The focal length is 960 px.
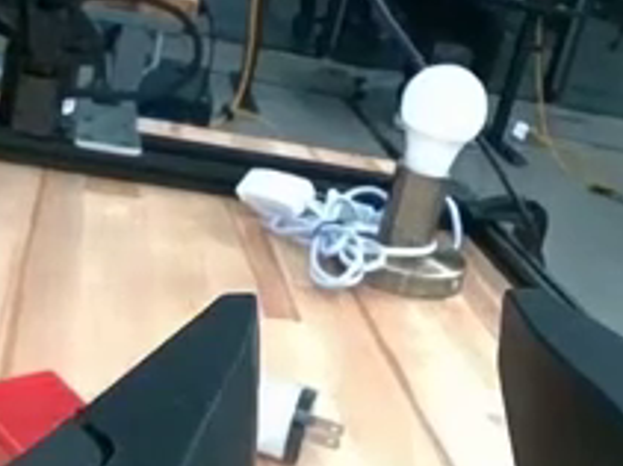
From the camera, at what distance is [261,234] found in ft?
2.327

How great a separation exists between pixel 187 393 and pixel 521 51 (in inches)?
162.41

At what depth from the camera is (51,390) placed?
408 mm

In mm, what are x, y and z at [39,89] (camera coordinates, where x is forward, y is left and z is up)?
(710, 201, 106)

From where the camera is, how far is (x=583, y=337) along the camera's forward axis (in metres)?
0.093

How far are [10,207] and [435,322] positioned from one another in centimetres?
29.4

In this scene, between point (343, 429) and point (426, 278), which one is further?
point (426, 278)

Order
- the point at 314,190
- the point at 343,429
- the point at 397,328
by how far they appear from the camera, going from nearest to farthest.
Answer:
the point at 343,429
the point at 397,328
the point at 314,190

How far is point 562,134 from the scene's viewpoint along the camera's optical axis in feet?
14.728

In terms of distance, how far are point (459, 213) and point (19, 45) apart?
360 millimetres

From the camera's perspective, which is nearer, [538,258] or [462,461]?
[462,461]

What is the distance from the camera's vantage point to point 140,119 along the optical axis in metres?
0.853

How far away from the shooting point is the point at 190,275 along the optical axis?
0.614 metres

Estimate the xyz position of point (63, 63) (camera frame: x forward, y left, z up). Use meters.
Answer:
(0.701, 0.181, 0.124)

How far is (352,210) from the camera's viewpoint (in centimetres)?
72.0

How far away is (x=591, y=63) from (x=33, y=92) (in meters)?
4.110

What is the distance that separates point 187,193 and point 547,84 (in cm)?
391.9

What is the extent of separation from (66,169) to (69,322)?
0.244m

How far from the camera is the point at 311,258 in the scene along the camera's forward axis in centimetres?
67.1

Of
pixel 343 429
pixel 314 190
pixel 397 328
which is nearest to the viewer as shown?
pixel 343 429

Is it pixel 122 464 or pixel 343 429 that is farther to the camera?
pixel 343 429

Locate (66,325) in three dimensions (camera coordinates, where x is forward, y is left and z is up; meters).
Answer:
(0.516, 0.130, -0.049)

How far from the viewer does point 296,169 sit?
82.1cm
